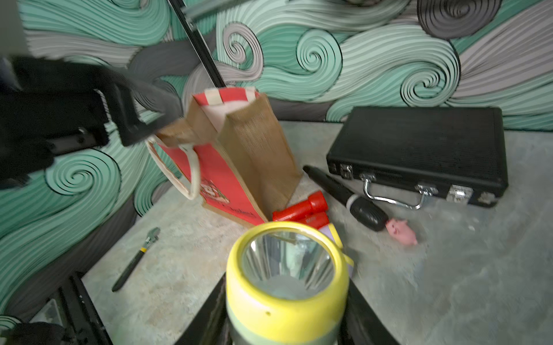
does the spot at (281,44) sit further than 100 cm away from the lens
nope
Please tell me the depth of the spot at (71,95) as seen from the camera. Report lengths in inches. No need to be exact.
The camera is separated from the spot at (71,95) by 6 in.
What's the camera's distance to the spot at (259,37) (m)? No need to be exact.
In camera coordinates, the spot at (259,37) has a depth of 0.62 m.
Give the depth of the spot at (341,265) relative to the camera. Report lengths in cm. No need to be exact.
Along the camera's viewing axis, the spot at (341,265) is 7 cm out.
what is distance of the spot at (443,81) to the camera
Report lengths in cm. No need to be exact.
The distance between the lens and the spot at (443,81) is 45 cm.
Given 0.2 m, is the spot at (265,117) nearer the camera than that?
nope
